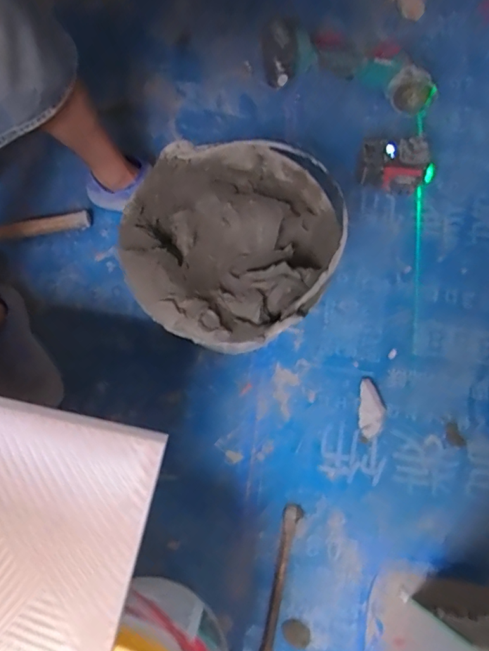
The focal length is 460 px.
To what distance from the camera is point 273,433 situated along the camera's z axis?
82.3cm

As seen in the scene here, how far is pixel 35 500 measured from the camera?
46.6cm

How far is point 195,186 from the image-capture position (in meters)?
0.694

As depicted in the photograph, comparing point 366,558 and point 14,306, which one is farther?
point 14,306

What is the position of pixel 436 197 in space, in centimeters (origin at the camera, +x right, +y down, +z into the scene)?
(41.3, -27.5, 100.6)

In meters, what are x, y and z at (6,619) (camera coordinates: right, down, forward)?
(-0.230, 0.284, 0.434)

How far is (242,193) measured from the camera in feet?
2.310

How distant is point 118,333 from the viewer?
2.852 feet

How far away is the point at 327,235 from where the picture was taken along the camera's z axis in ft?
2.283

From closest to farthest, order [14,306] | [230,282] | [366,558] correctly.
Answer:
1. [230,282]
2. [366,558]
3. [14,306]

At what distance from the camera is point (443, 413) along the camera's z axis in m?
0.835

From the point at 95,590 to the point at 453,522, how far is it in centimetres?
62.3

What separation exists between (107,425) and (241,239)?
1.122 ft

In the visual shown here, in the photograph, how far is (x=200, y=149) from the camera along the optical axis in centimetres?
70.3

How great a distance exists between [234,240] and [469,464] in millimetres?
568

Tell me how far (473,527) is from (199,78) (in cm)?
102.9

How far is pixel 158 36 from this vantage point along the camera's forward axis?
1009 mm

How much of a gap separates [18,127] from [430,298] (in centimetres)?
78.5

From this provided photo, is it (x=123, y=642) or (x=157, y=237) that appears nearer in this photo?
(x=123, y=642)

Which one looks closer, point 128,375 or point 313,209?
point 313,209

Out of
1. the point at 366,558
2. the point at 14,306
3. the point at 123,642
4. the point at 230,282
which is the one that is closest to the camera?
the point at 123,642

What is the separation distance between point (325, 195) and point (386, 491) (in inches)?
20.47

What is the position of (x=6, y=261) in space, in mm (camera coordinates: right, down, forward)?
(-471, -125, 916)
